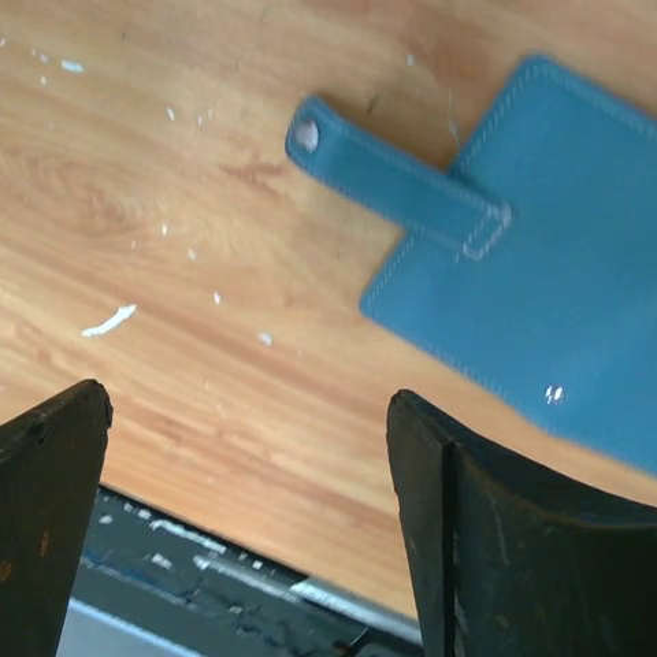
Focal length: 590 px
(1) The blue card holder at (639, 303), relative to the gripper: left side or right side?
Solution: right
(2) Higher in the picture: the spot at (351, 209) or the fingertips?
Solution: the spot at (351, 209)
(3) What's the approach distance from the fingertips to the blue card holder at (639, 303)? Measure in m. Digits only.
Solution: 0.052
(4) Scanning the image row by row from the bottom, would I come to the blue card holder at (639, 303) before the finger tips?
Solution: no
